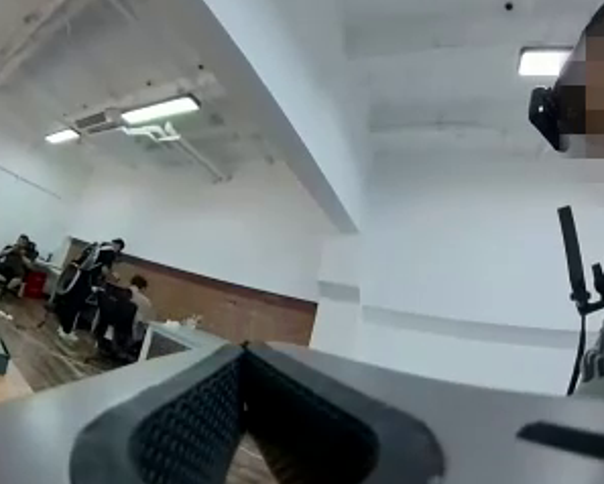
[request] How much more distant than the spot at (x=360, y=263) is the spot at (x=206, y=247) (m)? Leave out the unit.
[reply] 0.98
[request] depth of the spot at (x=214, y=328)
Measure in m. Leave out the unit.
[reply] 3.64
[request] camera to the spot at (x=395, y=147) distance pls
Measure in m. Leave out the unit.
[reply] 3.20
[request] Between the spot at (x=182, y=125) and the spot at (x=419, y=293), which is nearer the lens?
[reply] spot at (x=419, y=293)
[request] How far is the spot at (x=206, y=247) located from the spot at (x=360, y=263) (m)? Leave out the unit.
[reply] 2.06
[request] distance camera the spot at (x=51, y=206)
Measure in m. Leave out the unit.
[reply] 4.92
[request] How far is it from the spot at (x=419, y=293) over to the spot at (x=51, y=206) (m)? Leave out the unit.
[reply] 6.51
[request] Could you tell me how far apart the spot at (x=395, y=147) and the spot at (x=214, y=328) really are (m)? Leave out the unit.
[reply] 2.93
